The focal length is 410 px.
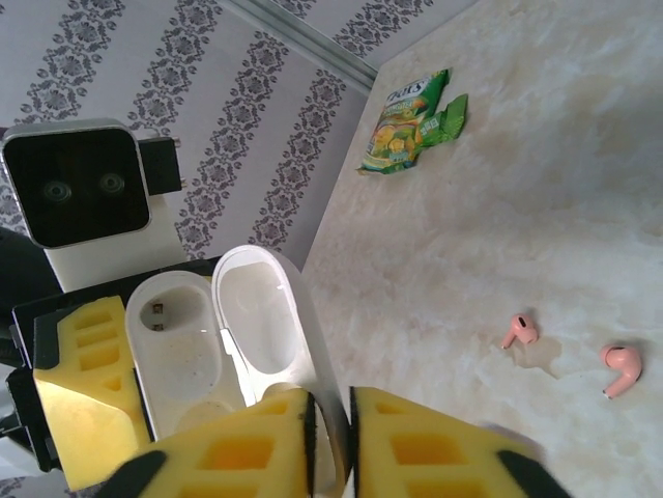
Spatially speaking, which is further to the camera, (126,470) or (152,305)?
(152,305)

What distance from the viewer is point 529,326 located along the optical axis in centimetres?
29.8

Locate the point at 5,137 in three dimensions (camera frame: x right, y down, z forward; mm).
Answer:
(-107, -38, 133)

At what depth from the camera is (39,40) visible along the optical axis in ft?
2.04

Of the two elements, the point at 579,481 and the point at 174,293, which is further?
the point at 579,481

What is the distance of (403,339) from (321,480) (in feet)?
1.18

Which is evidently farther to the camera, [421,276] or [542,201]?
[421,276]

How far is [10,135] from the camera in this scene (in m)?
0.13

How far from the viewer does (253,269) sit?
9.4 centimetres

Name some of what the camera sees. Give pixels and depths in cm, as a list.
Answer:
- raised lid [272,312]: 9.5 cm

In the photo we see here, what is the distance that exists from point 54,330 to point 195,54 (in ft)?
2.34

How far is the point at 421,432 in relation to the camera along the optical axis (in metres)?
0.07

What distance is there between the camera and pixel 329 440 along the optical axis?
0.283 ft

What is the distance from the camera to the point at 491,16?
0.51 metres

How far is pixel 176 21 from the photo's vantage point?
695mm

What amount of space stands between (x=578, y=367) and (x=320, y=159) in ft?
2.12

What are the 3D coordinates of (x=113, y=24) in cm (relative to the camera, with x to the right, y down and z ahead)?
(-35.7, -37.4, 65.8)

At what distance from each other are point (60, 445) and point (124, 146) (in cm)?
10.0
